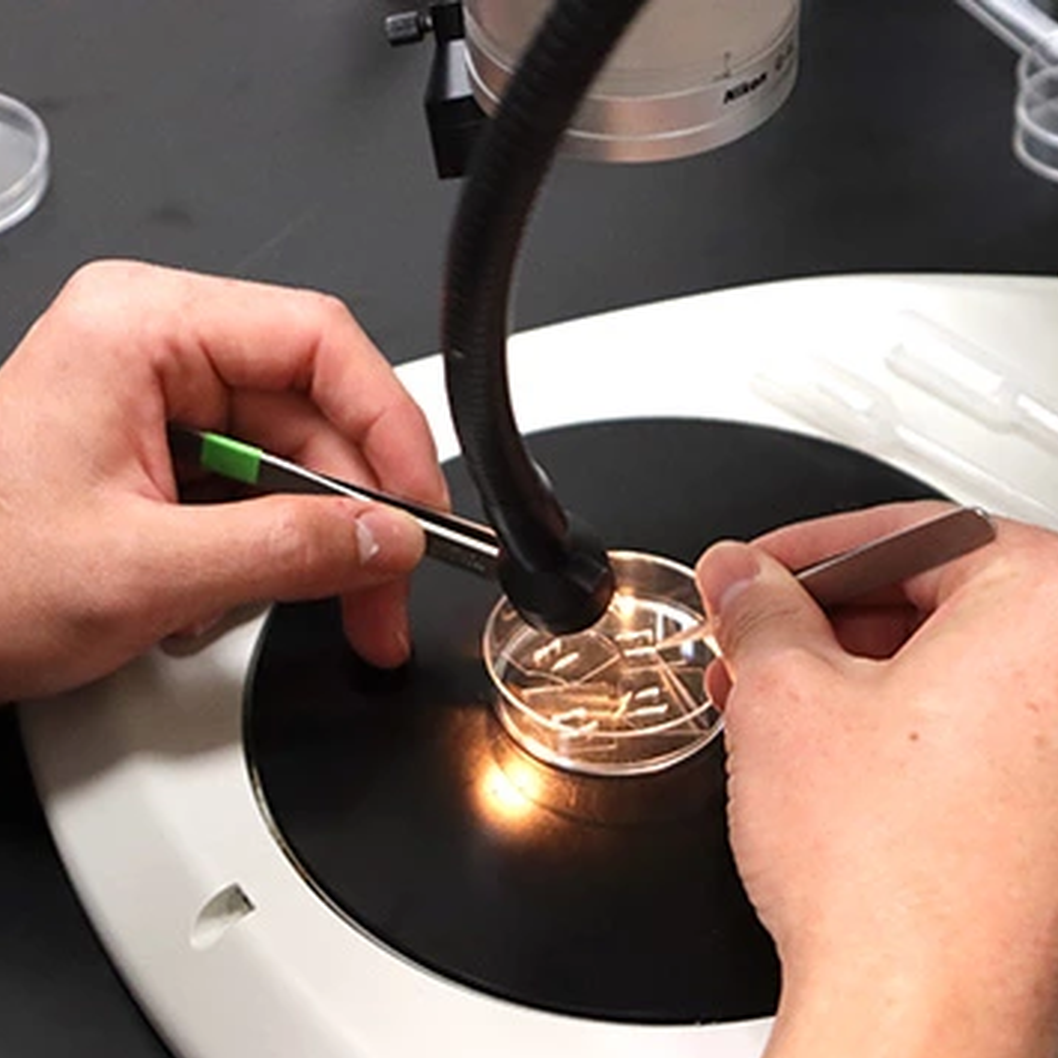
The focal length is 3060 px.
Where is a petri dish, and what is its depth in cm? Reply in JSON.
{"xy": [609, 678], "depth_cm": 73.4}
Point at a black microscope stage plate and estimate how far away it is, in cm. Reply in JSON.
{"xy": [460, 779], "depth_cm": 70.3}
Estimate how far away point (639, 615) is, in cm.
74.1
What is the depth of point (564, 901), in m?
0.68
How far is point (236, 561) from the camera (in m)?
0.70
